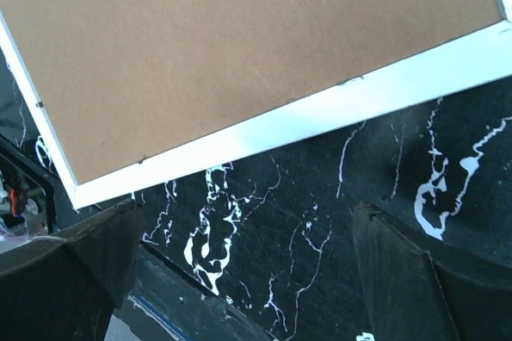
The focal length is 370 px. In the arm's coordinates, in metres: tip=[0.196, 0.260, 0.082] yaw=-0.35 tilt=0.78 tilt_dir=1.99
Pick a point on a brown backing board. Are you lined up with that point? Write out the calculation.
Brown backing board: pixel (173, 43)
Where the gripper would land if lowered straight down: (319, 161)
Gap right in the image ≈ -0.079 m
Gap up in the image ≈ 0.061 m
Image right, in the arm's axes = (cos(yaw), sin(yaw)) = (cos(-0.35), sin(-0.35)) = (0.939, -0.343)
Image up, in the arm's axes = (-sin(yaw), cos(yaw)) = (0.343, 0.939)
Move = gap right × image right + gap up × image up = -0.079 × (0.939, -0.343) + 0.061 × (0.343, 0.939) = (-0.053, 0.084) m
New position = tip + move = (0.196, 0.260) + (-0.053, 0.084) = (0.143, 0.344) m
Distance to move = √((-0.053)² + 0.084²) = 0.099 m
Lined up (within 0.02 m)? 0.099 ≥ 0.02, so no
